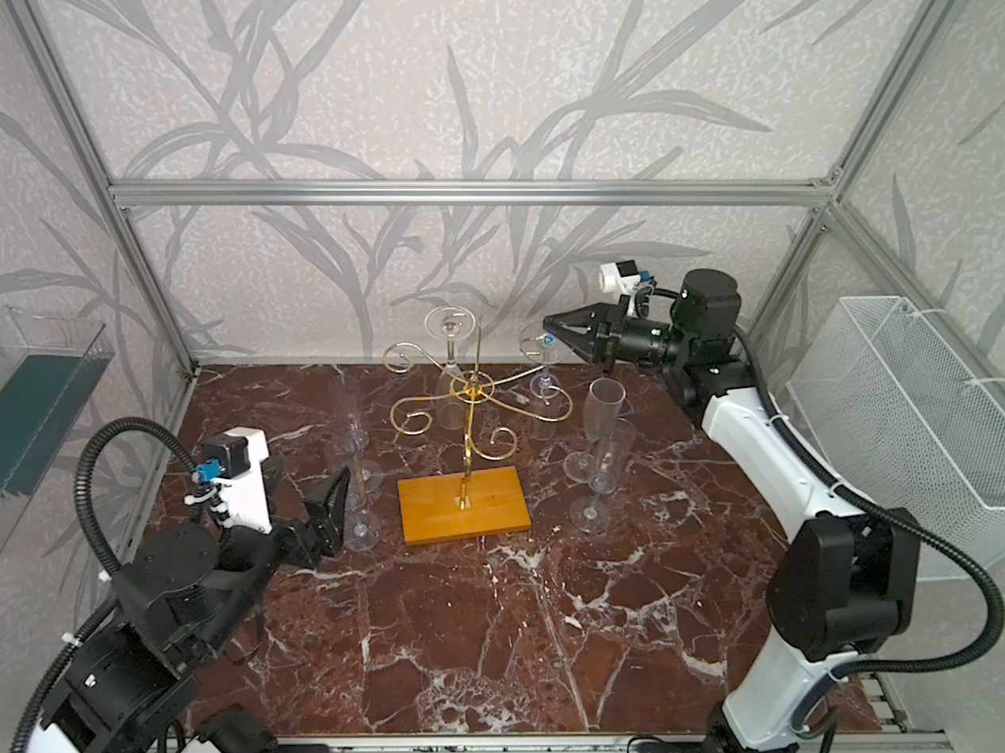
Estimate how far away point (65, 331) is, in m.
0.888
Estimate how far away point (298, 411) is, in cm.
115.9
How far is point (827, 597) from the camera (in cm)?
48.4
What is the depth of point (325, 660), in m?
0.852
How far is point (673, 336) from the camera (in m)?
0.708
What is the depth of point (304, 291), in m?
1.152
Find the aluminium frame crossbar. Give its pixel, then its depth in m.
(777, 191), 0.960 m
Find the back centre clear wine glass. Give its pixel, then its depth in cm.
(449, 324), 81.2 cm
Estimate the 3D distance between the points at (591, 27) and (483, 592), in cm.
83.9
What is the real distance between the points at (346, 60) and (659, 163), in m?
0.520
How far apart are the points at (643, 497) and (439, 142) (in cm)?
69.1
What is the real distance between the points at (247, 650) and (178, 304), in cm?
68.3
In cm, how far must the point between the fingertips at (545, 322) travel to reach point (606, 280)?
9.7
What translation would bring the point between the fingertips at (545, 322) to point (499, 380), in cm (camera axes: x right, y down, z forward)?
-6.1, 7.7, 0.1
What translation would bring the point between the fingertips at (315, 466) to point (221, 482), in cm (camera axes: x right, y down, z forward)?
-5.2, 0.2, -12.5
